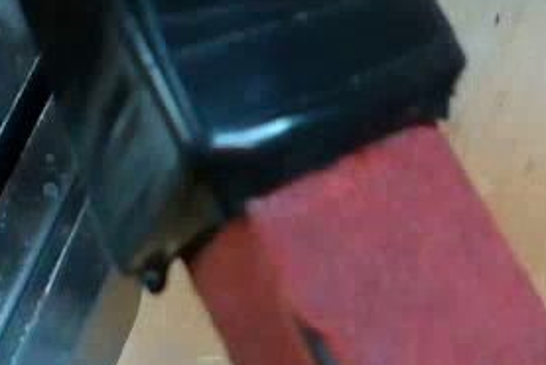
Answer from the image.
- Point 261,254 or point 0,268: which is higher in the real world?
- Point 261,254
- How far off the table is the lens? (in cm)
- ~26.7 cm
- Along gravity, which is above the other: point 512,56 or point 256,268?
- Point 256,268
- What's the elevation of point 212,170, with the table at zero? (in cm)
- ~19.1 cm
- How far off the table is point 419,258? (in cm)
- ~18.9 cm
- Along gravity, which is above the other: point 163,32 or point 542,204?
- Point 163,32
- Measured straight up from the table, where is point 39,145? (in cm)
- ~5.6 cm
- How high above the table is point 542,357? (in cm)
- ~19.0 cm
